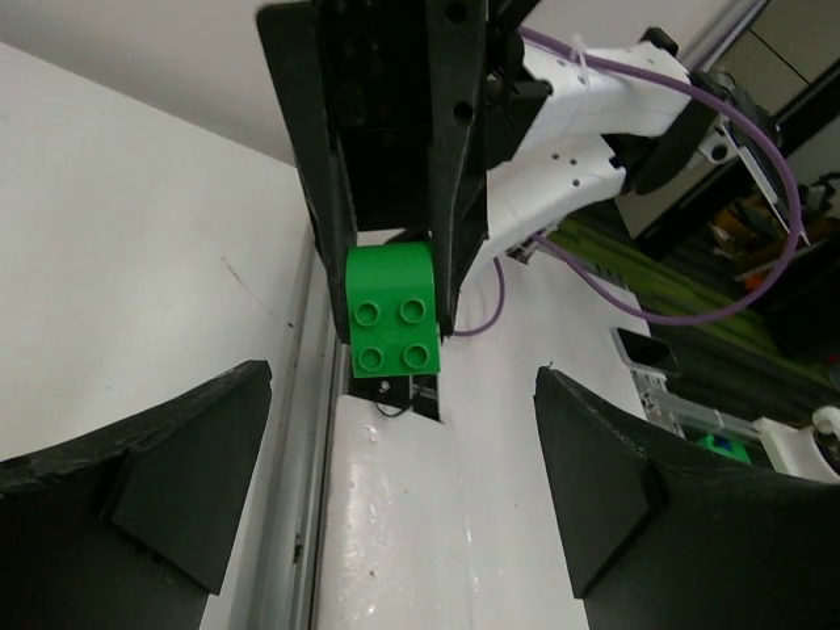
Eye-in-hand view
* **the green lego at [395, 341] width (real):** 3.0 cm
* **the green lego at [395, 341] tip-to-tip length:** 4.8 cm
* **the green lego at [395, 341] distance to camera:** 18.3 cm
